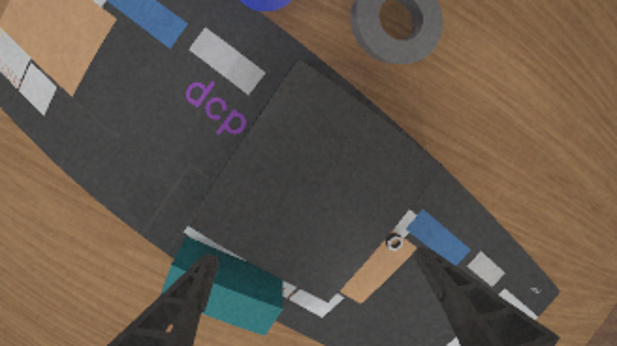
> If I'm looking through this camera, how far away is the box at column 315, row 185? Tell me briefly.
About 21.4 cm from the camera.
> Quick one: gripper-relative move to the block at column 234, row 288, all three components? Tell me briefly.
Roughly 4.9 cm left, 8.9 cm down and 8.6 cm forward.
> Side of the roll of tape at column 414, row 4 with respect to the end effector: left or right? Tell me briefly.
Looks like right.
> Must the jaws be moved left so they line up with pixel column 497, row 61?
No.
